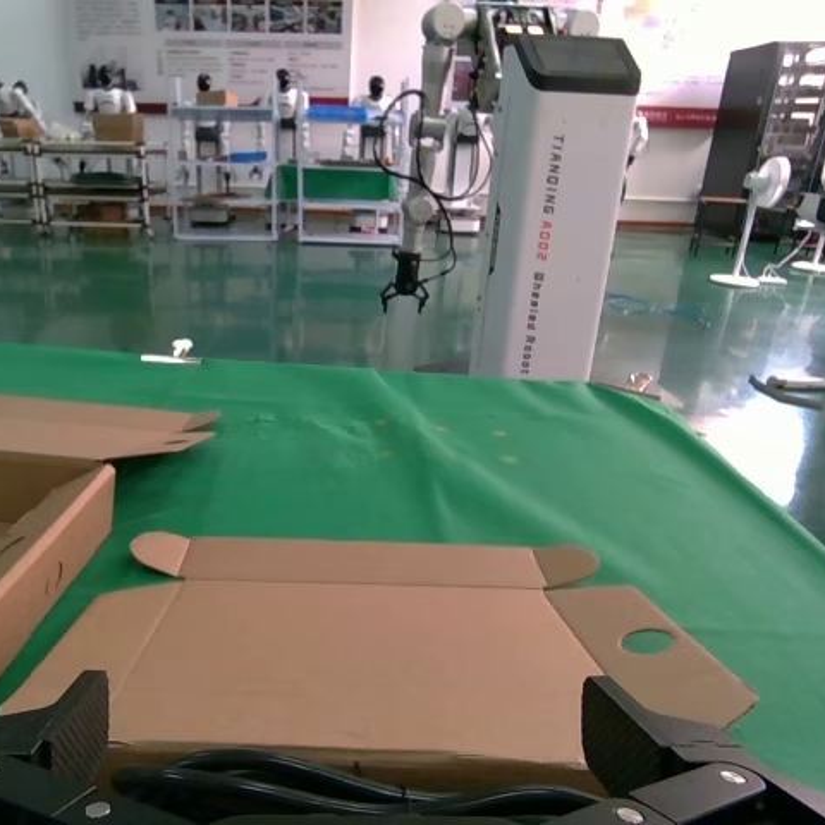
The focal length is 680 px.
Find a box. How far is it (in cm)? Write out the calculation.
Location: (420, 666)
Edge pixels: (52, 651), (734, 676)
Size in the image = √((734 − 52)² + (676 − 651)²) = 682 px
Physical size ≈ 34.0 cm
Depth = focal length × physical size ÷ size in the image = 680 × 34.0 ÷ 682 = 33.9 cm
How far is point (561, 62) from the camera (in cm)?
140.6
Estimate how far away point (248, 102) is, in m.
5.585
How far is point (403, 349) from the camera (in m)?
3.104
